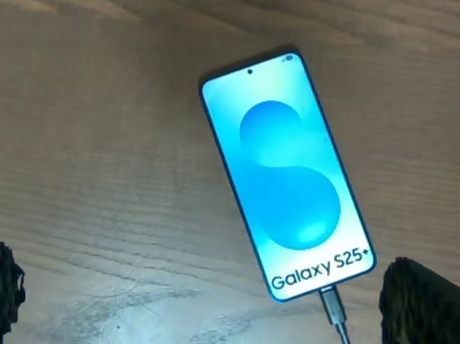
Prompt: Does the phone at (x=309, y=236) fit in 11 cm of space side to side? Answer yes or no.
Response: Yes.

